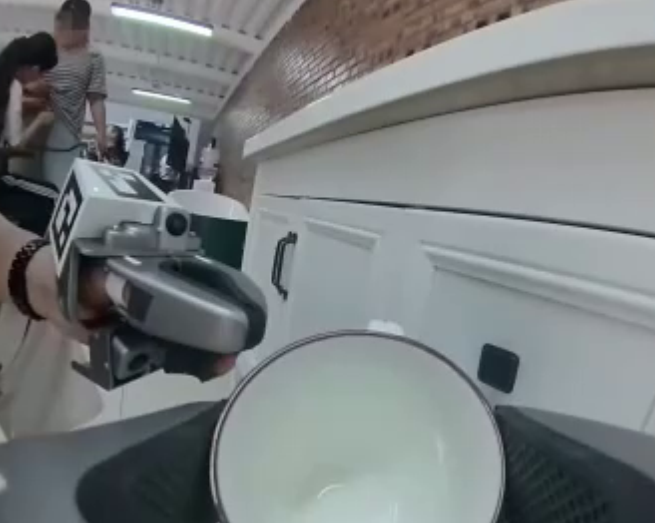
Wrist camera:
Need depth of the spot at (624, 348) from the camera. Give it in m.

Approx. 0.120 meters

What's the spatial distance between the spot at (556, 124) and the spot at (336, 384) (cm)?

Approx. 21.5 centimeters

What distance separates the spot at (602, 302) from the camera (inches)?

Approx. 5.2 inches

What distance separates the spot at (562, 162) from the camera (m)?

Approx. 0.159 meters

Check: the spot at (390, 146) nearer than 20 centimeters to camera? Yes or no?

No

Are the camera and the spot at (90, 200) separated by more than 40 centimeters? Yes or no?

No

